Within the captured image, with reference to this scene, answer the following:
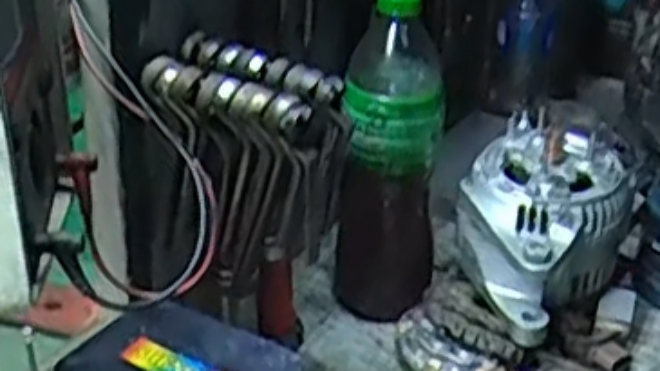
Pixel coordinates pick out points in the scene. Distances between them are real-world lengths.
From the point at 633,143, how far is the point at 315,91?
53.0cm

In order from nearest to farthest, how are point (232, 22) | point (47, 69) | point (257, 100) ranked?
point (47, 69), point (257, 100), point (232, 22)

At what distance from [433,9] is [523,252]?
0.35 m

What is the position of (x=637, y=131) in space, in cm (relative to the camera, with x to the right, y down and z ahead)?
(32.0, -5.6, 107.2)

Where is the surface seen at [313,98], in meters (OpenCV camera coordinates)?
(-0.010, -0.054, 0.653)

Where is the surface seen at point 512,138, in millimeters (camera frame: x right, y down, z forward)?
(152, -39, 866)

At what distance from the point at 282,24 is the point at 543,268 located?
0.847 ft

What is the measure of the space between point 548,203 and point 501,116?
369mm

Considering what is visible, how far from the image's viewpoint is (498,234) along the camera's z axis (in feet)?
2.56

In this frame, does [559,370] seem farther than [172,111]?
Yes

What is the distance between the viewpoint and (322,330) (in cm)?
86.7

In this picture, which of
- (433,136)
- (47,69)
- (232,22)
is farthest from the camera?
(433,136)

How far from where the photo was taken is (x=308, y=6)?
2.577ft

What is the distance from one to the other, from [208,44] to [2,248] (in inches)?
10.04

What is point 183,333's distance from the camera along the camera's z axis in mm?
662

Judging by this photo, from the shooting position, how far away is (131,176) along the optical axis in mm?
687

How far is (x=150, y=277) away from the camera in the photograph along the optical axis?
733mm

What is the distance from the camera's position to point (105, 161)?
67.2cm

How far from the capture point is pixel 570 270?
32.59 inches

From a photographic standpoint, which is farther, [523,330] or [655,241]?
[655,241]

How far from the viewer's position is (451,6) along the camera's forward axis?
1.01 meters

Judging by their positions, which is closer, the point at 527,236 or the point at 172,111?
the point at 172,111

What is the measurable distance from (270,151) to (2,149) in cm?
21.9
